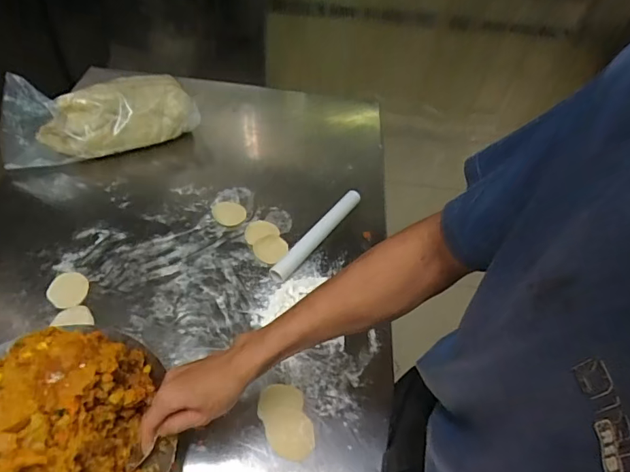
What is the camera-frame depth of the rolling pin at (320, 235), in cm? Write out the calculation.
Opposite edges: (358, 193), (273, 279)
Real size parallel to the image plane ≈ 23.7 cm
Apparent size = √((358 - 273)² + (279 - 193)²) = 121 px
Focal length ≈ 440 px
Distance from the camera = focal length × real size / apparent size = 440 × 23.7 / 121 = 86.2 cm
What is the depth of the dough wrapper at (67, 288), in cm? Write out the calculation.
Opposite edges: (46, 290), (88, 290)
Real size parallel to the image plane ≈ 7.1 cm
Apparent size = 88 - 46 = 42 px
Distance from the camera = focal length × real size / apparent size = 440 × 7.1 / 42 = 74.4 cm
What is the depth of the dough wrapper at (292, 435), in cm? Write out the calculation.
Opposite edges: (290, 408), (290, 460)
Real size parallel to the image plane ≈ 7.5 cm
Apparent size = 460 - 408 = 52 px
Distance from the camera = focal length × real size / apparent size = 440 × 7.5 / 52 = 63.5 cm
